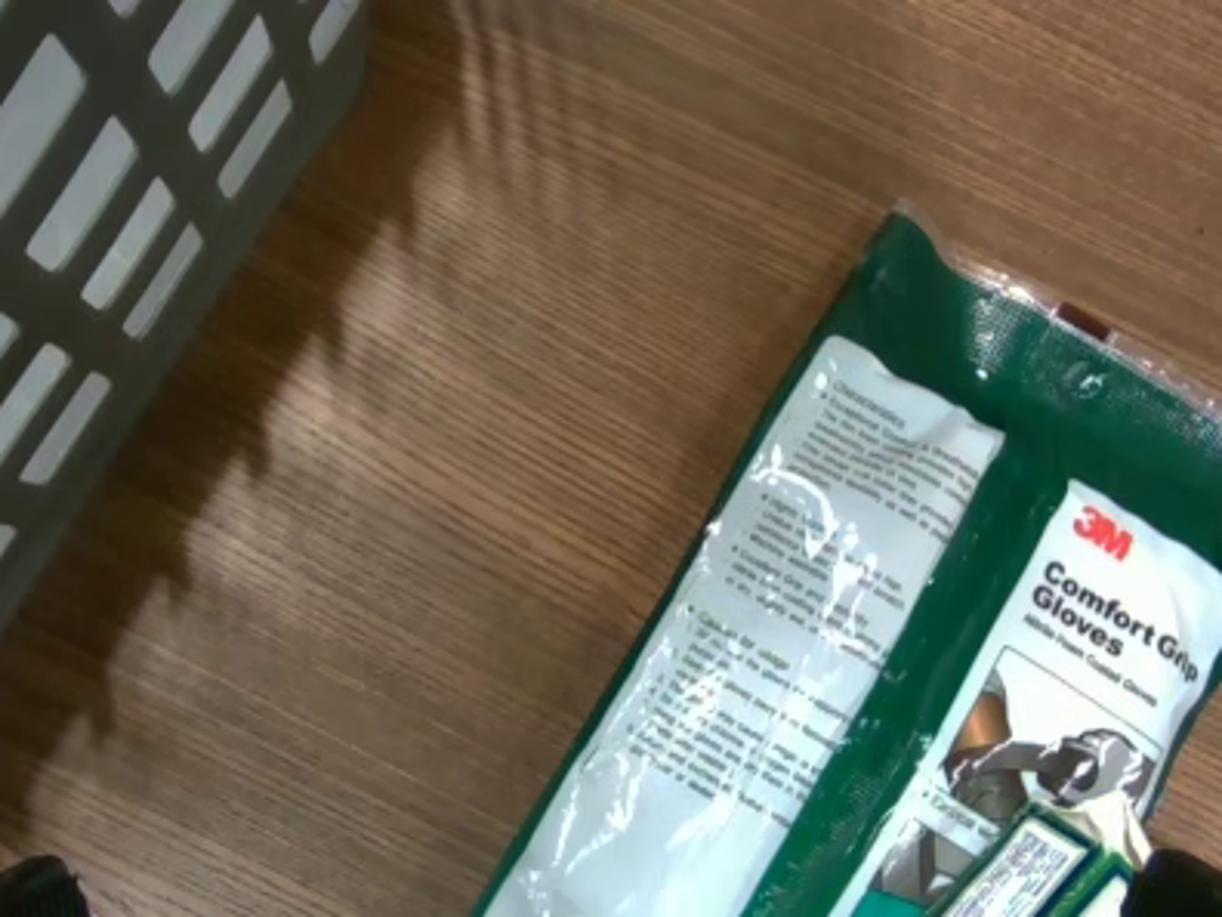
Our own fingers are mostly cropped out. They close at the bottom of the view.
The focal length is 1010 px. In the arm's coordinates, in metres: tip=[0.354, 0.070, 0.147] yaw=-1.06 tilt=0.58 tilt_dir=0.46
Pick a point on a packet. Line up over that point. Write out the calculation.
Packet: pixel (689, 862)
Where the gripper would land: (591, 777)
Offset right in the image ≈ 0.022 m
Offset up in the image ≈ -0.019 m
Image right, in the arm's axes = (cos(yaw), sin(yaw)) = (cos(-1.06), sin(-1.06)) = (0.489, -0.872)
Image up, in the arm's axes = (-sin(yaw), cos(yaw)) = (0.872, 0.489)
Move = offset right * image right + offset up * image up = 0.022 * (0.489, -0.872) + (-0.019) * (0.872, 0.489) = (-0.006, -0.028) m
New position = tip + move = (0.354, 0.070) + (-0.006, -0.028) = (0.348, 0.042) m
Length of the move = sqrt((-0.006)^2 + (-0.028)^2) = 0.029 m
Already lined up (within 0.02 m)? 0.029 >= 0.02, so no
